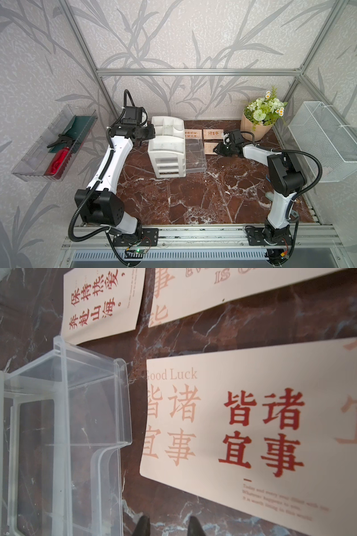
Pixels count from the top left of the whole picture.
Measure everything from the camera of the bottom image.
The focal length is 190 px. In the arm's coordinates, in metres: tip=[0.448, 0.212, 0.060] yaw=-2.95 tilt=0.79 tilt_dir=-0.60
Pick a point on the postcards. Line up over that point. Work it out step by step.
Postcards: at (265, 432)
Going straight down, the gripper lands at: (207, 496)
Offset right in the image ≈ 0.039 m
Offset up in the image ≈ 0.042 m
Image right, in the arm's axes = (cos(yaw), sin(yaw)) = (cos(-2.95), sin(-2.95)) = (-0.982, -0.190)
Image up, in the arm's axes = (-sin(yaw), cos(yaw)) = (0.190, -0.982)
Move = offset right * image right + offset up * image up = 0.039 * (-0.982, -0.190) + 0.042 * (0.190, -0.982) = (-0.030, -0.049) m
New position = tip + move = (0.448, 0.212) + (-0.030, -0.049) = (0.418, 0.163) m
Length of the move = sqrt((-0.030)^2 + (-0.049)^2) = 0.057 m
Lined up before moving (within 0.02 m)? 0.057 >= 0.02, so no
